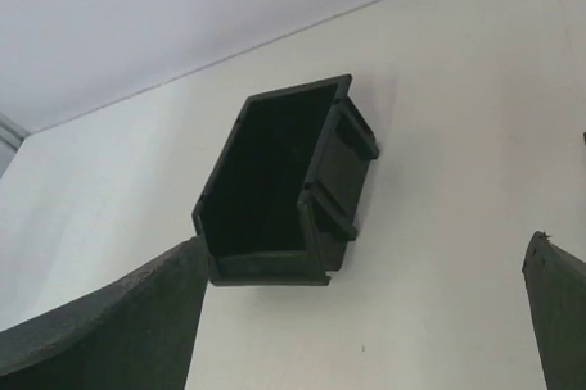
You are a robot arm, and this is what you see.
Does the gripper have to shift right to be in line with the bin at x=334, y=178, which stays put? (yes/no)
No.

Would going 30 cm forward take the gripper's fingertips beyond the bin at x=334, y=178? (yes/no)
Yes.

